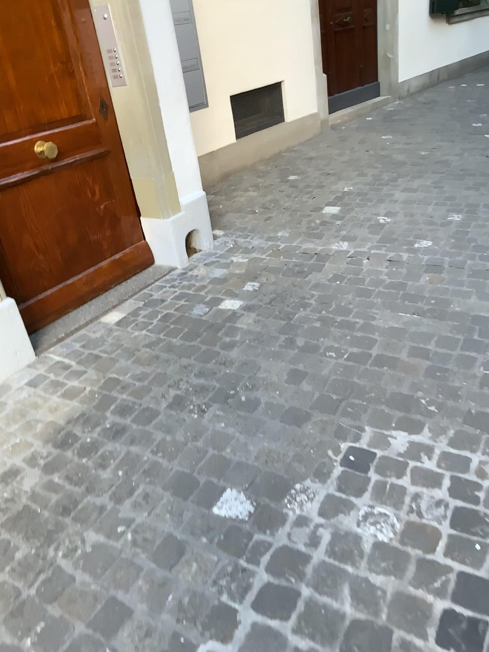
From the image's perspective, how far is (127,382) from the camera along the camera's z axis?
88.3 inches

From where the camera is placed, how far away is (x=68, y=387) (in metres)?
2.26

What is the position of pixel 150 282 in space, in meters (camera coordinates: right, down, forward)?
(-0.52, -0.20, 3.06)

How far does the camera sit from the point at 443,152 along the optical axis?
15.0 feet

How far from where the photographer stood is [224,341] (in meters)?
2.42

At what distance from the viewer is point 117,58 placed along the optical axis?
2.68 meters

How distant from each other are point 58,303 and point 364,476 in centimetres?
180

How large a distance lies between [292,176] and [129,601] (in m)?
3.66

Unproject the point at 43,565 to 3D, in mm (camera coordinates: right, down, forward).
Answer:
(-558, 688, 1513)

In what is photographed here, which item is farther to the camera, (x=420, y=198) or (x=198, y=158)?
(x=198, y=158)

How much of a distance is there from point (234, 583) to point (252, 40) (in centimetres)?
434

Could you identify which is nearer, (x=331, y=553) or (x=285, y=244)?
(x=331, y=553)

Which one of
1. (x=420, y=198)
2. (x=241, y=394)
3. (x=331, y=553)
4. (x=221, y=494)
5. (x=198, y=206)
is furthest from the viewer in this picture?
(x=420, y=198)

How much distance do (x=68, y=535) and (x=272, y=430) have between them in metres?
0.72

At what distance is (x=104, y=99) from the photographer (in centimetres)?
278

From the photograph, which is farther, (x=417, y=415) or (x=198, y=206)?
(x=198, y=206)

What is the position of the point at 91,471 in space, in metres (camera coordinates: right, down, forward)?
(-0.51, 0.51, 1.81)

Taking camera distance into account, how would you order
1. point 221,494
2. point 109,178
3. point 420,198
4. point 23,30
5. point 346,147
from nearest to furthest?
point 221,494 < point 23,30 < point 109,178 < point 420,198 < point 346,147

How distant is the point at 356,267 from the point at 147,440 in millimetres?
1534

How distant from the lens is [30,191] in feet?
8.34

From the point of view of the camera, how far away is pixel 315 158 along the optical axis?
4789 millimetres

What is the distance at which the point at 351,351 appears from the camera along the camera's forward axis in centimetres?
223

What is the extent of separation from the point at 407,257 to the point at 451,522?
5.74 ft
